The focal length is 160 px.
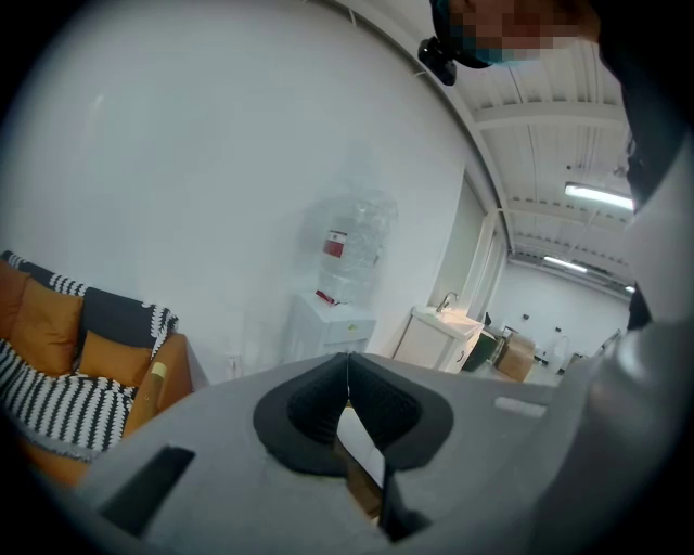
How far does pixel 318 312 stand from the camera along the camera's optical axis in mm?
616

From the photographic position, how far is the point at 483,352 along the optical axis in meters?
1.904

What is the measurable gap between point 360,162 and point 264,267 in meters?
0.739

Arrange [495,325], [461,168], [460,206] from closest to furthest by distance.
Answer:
[461,168] → [460,206] → [495,325]

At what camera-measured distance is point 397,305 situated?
1.274 m

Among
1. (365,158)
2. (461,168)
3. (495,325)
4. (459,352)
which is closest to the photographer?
(365,158)

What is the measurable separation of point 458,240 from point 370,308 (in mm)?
1738

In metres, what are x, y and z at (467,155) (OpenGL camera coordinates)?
(1.420, 1.413, -1.429)

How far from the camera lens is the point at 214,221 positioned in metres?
0.538

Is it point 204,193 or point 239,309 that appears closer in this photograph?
point 204,193

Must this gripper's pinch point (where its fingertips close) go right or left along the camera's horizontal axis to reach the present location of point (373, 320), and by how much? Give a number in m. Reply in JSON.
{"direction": "right", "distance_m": 0.109}

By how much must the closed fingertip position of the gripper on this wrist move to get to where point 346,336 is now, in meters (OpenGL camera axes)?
(-0.014, -0.203, -0.541)

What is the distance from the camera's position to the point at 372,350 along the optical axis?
1.270m

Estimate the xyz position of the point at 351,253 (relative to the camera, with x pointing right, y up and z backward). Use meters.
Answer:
(0.015, 0.083, -0.630)

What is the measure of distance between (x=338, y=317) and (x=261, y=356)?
1.795ft

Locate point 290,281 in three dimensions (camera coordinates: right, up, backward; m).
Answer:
(-0.282, -0.033, -0.775)

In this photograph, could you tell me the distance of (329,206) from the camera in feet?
2.540

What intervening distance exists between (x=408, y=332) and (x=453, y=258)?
4.274 feet

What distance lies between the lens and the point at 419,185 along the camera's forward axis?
1071 millimetres

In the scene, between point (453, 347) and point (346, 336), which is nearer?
point (346, 336)

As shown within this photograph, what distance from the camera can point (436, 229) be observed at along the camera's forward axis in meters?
1.316

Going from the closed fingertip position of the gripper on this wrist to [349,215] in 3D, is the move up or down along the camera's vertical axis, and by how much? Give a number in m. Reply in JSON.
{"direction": "up", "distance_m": 0.294}

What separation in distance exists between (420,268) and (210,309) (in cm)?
143.3

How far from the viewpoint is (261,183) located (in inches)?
23.40

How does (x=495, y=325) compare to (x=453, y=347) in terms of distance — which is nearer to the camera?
(x=453, y=347)

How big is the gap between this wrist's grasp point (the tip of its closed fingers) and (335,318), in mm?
523

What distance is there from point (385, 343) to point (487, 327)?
388.5 cm
